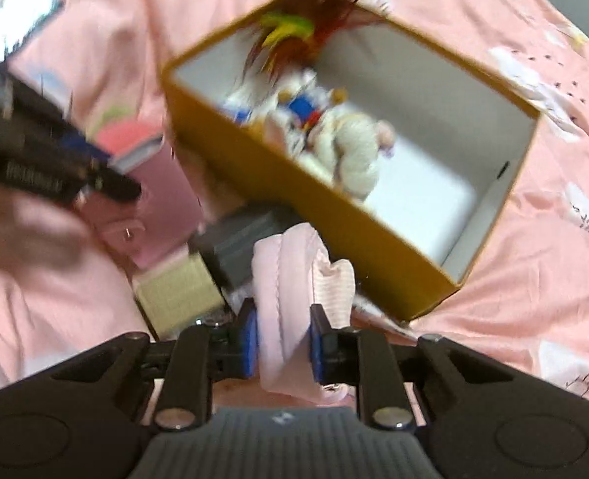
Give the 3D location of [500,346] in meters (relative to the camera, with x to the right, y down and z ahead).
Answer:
(0.166, 0.088, 0.258)

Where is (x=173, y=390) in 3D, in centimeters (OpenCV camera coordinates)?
(-2.4, 3.0, 6.7)

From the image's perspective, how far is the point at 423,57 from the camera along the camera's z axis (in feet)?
1.091

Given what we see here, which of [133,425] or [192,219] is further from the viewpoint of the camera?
[192,219]

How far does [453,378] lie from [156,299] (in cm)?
23.7

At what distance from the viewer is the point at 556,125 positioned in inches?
20.21

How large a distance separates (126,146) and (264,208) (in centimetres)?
13.1

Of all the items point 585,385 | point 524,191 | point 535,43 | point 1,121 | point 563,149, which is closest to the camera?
point 1,121

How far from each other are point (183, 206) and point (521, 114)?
323 mm

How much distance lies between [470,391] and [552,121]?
65.4cm

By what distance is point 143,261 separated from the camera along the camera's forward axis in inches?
11.36

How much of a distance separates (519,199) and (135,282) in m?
0.425

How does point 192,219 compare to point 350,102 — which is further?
point 350,102

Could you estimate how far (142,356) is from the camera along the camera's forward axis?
0.267ft

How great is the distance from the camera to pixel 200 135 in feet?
1.030

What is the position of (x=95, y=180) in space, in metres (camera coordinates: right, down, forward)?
(-0.103, -0.030, 0.172)

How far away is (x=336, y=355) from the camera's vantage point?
0.312ft

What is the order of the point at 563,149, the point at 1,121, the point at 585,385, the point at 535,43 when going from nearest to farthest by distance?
the point at 1,121 → the point at 585,385 → the point at 563,149 → the point at 535,43

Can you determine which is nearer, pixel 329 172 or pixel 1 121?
pixel 1 121

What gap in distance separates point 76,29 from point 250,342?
333 millimetres

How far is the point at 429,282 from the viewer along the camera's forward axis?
0.765 ft

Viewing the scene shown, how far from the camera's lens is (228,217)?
295 mm

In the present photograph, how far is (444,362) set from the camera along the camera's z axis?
0.077 metres
